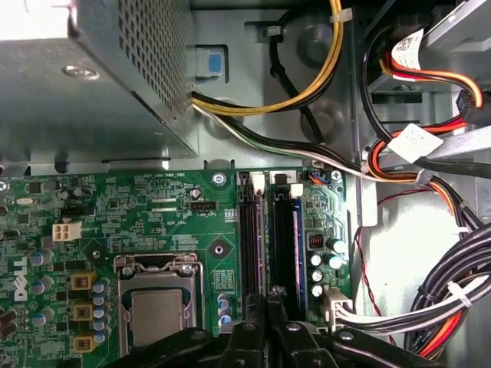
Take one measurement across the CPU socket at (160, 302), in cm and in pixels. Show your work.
Actual size ≈ 5.1 cm
Opposite edges: (118, 305), (204, 299)
Size in pixels = √((204 - 118)² + (305 - 299)²) = 86 px
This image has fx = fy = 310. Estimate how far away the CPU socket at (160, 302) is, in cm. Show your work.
Distance = focal length · actual size / size in pixels = 310 · 5.1 / 86 = 18.4 cm
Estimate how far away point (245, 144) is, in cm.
19.8
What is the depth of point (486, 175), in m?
0.127
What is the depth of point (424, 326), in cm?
13.7
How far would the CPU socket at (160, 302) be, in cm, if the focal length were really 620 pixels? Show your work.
Distance = focal length · actual size / size in pixels = 620 · 5.1 / 86 = 36.8 cm
